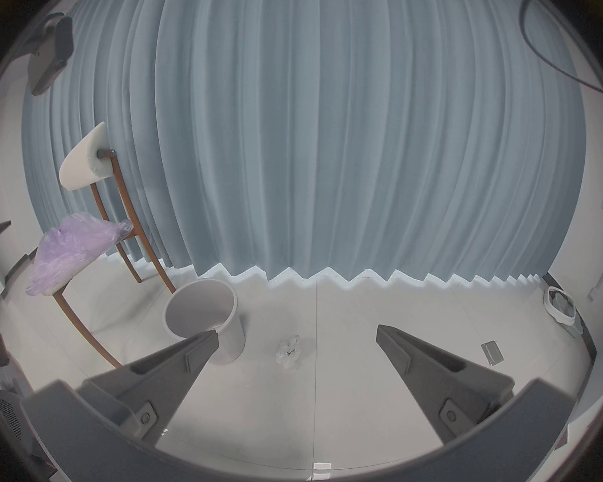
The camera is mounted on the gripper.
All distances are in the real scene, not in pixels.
* **point <442, 321>–point <164, 150> distance:** 132 centimeters
* **estimated depth of point <350, 329>:** 60 centimeters
* **sensor-to-point <239, 236> distance:** 76 centimeters
